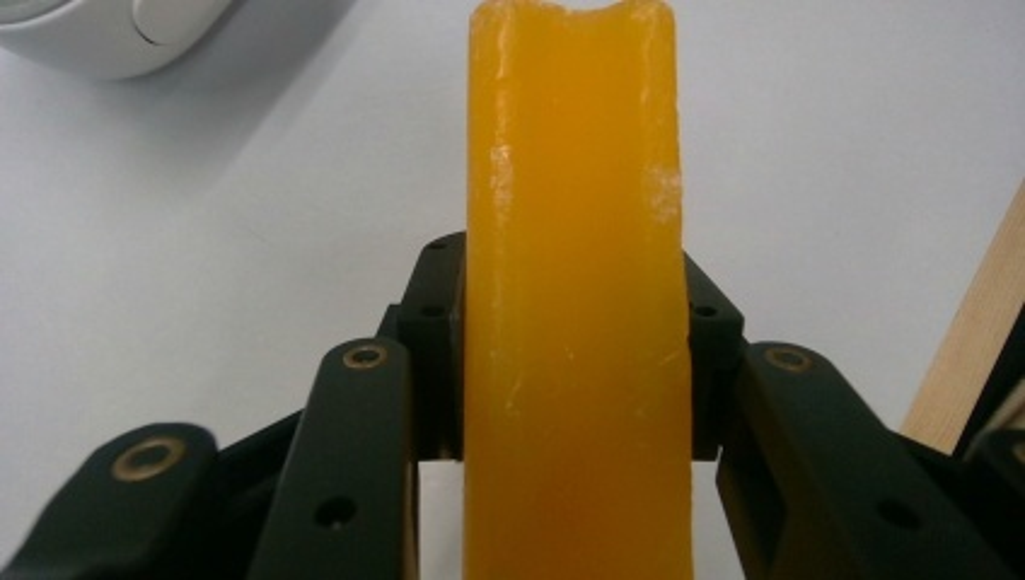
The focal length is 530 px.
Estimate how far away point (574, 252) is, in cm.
7.8
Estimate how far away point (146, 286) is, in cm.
17.5
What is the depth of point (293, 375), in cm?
17.1
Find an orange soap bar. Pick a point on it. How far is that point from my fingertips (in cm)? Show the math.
Where the fingertips would meet: pixel (535, 267), depth ≈ 10.8 cm
Orange soap bar: pixel (578, 354), depth ≈ 7.6 cm
Forward = object depth − fingertip depth = 7.6 − 10.8 = -3.2 cm
Right of the fingertips ≈ 0.5 cm
Down from the fingertips ≈ 1.4 cm
Total distance = √(forward² + right² + down²) = √((-3.2)² + 0.5² + 1.4²) = 3.5 cm
